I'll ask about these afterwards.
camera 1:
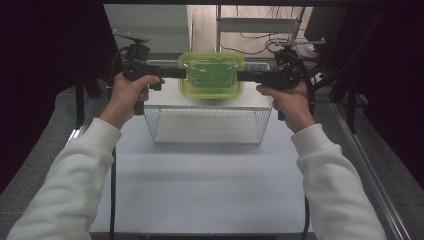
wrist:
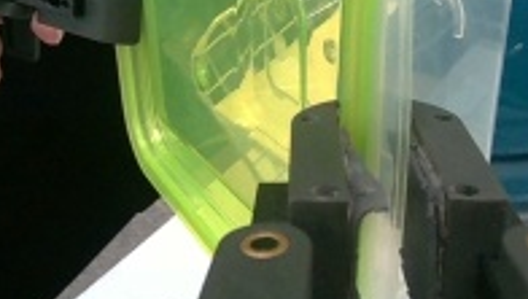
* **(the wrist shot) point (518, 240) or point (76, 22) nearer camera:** point (518, 240)
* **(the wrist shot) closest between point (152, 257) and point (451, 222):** point (451, 222)
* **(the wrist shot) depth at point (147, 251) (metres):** 0.648
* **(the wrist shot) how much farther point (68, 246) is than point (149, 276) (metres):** 0.828
